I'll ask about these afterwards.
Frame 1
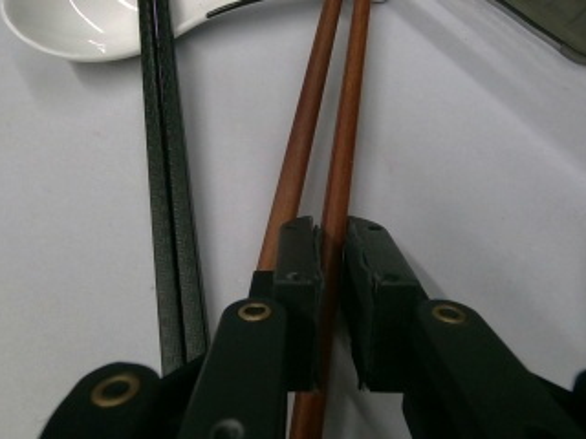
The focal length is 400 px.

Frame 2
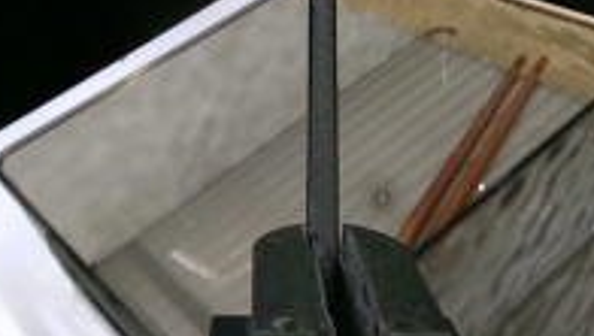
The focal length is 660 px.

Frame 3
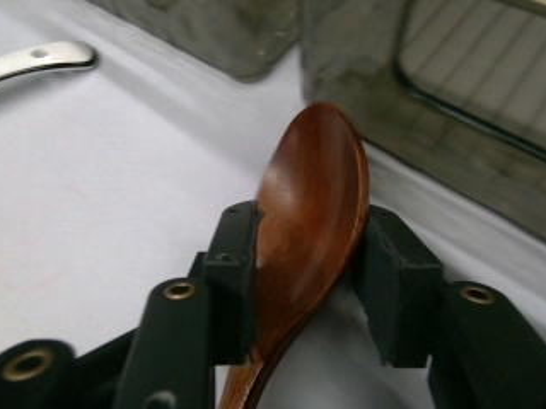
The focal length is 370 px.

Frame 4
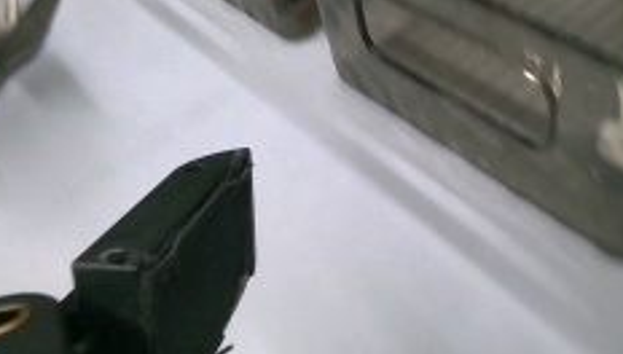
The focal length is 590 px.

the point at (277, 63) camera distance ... 28 cm
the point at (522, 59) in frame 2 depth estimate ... 36 cm
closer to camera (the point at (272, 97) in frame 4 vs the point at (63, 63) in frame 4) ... the point at (272, 97) in frame 4
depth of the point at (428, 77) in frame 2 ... 36 cm
